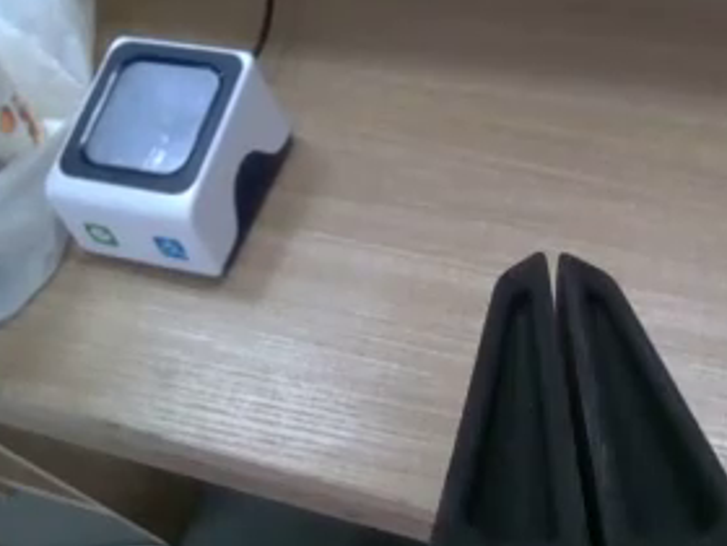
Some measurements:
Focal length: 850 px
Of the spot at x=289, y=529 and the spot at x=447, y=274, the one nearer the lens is the spot at x=447, y=274.
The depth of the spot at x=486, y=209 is 48.4 centimetres.
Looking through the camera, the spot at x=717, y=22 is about 52.2 centimetres away.
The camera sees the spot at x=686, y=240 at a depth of 44.5 centimetres.
